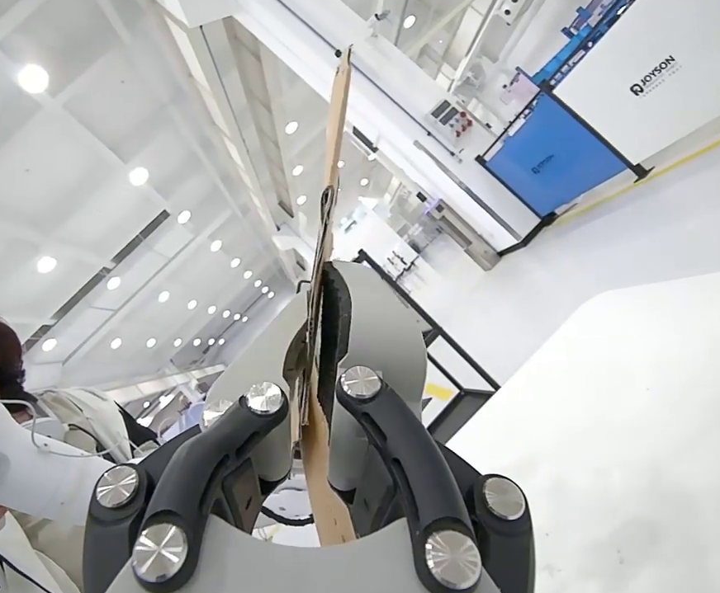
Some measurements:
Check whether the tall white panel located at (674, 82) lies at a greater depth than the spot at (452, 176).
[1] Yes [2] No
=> [2] No
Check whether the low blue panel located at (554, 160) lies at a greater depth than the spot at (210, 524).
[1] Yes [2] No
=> [1] Yes
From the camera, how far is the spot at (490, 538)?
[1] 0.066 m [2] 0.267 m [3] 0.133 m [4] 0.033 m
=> [1] 0.066 m
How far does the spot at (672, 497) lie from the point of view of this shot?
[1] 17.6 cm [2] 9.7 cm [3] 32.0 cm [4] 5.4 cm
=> [3] 32.0 cm
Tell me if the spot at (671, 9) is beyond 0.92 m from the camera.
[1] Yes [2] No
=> [1] Yes
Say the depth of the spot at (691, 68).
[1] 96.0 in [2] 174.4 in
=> [1] 96.0 in
